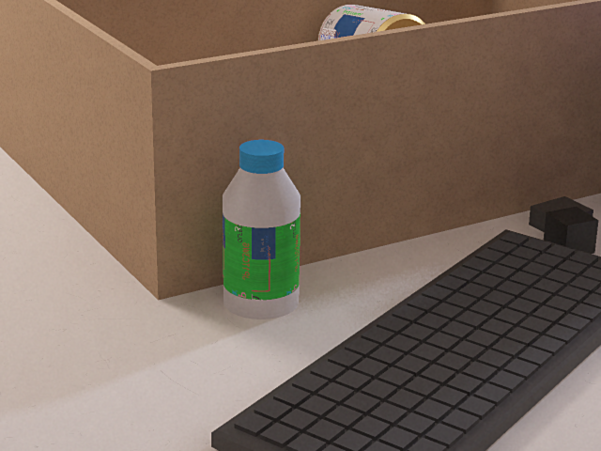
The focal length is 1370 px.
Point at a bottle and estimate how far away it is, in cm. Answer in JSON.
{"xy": [261, 235], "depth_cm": 91.9}
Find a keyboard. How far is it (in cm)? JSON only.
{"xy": [440, 359], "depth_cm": 86.5}
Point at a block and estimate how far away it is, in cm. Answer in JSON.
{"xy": [572, 228], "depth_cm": 103.1}
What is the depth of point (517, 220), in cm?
110.6
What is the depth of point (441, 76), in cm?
102.5
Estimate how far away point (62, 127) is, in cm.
107.6
